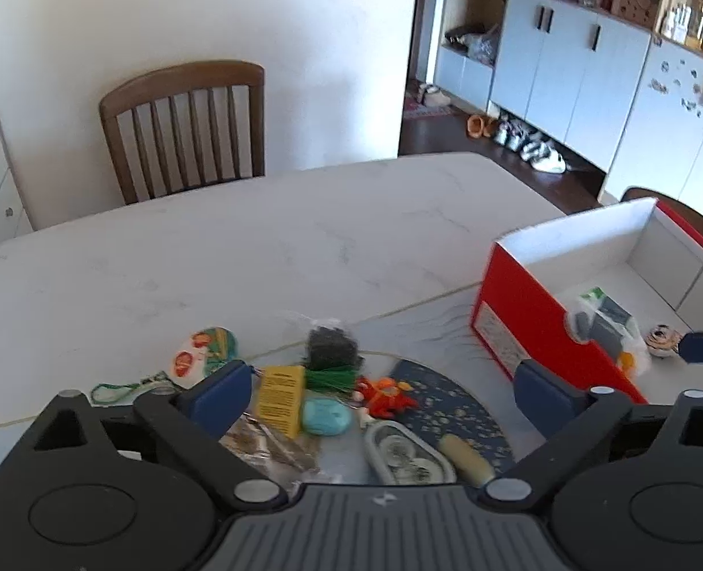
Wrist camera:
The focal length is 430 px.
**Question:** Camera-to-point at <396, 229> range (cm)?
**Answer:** Around 52.3 cm.

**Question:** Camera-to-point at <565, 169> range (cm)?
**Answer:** Around 218.7 cm.

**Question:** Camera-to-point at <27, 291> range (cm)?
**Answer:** Around 41.3 cm.

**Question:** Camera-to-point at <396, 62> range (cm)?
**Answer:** Around 125.4 cm.

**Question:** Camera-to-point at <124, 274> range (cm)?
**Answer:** Around 44.5 cm.

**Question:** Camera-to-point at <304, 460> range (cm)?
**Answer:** Around 28.7 cm.

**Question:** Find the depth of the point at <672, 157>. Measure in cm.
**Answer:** 149.5 cm from the camera.

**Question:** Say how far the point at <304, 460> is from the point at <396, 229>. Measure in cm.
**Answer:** Close to 31.8 cm.

